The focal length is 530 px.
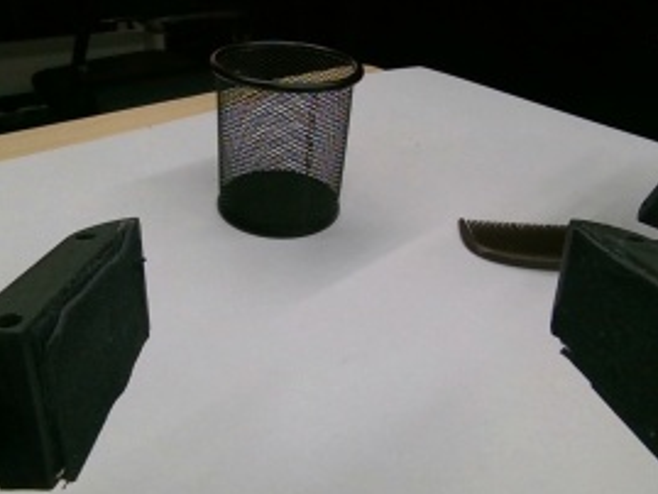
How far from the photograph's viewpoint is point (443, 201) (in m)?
0.396

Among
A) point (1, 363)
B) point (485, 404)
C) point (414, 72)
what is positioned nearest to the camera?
point (1, 363)

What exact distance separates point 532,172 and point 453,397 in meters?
0.275

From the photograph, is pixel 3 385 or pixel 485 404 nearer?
pixel 3 385

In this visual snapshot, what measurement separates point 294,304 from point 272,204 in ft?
0.231

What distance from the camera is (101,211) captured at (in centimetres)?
34.3

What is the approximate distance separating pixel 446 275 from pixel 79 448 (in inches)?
10.55

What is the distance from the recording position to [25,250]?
0.301 meters

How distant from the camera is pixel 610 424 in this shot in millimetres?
238

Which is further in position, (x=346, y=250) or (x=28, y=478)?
(x=346, y=250)

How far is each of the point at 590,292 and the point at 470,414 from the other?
0.156 metres

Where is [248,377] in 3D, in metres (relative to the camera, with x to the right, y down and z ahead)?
(-0.037, 0.059, 0.240)

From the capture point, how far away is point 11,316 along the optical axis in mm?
66

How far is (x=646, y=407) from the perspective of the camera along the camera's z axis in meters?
0.084

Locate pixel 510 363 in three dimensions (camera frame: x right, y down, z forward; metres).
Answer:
(0.089, 0.057, 0.263)

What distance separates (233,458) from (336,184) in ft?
0.610

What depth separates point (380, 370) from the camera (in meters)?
0.252

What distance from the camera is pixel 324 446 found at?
0.704 feet

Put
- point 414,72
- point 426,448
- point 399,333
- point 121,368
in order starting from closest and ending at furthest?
point 121,368, point 426,448, point 399,333, point 414,72

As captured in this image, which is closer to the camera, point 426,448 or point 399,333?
point 426,448

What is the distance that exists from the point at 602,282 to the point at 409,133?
42.6cm

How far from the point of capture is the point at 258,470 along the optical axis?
202 millimetres

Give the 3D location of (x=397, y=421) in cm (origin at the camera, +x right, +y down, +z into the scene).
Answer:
(2.9, 7.5, 22.8)
